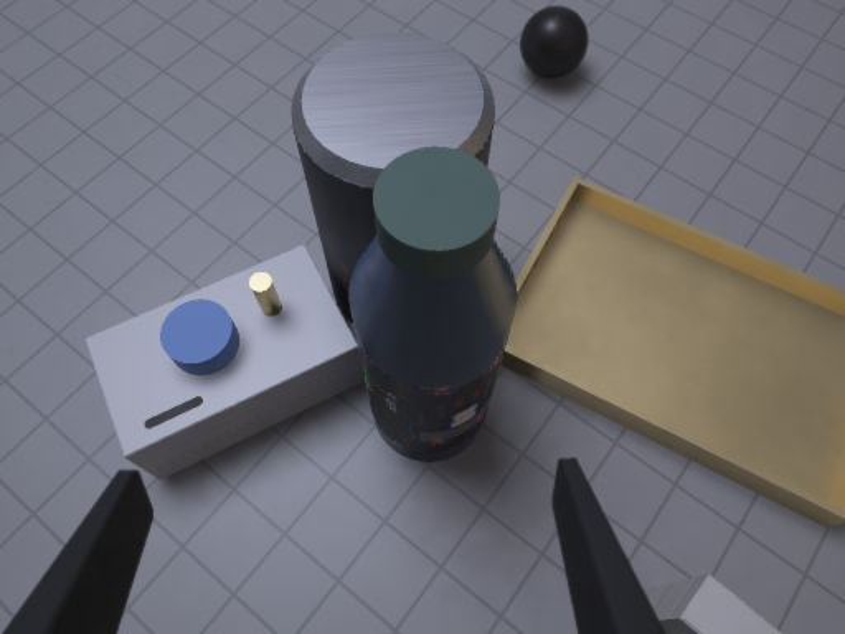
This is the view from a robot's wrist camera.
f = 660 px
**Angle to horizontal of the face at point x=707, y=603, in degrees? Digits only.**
1

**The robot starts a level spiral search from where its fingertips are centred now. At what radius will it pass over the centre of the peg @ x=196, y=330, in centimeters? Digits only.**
11.4

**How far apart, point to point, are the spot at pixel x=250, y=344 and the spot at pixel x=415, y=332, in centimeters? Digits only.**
11.0

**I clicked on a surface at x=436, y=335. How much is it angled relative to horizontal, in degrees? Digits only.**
68

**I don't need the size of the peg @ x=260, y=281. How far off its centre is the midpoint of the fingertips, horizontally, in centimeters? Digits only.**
11.3

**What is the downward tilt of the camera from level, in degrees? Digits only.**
64

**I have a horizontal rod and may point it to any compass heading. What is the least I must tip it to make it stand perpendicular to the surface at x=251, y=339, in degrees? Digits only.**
90

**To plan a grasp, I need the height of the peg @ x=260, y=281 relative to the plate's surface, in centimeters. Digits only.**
2.2

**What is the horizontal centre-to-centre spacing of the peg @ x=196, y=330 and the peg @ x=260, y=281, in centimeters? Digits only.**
3.0

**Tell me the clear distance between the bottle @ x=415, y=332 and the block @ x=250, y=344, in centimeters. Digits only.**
0.6

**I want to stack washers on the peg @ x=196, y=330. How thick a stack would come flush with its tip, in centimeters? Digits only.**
1.2

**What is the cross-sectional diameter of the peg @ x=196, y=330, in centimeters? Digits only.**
2.7

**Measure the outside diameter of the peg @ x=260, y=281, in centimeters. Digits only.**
0.8

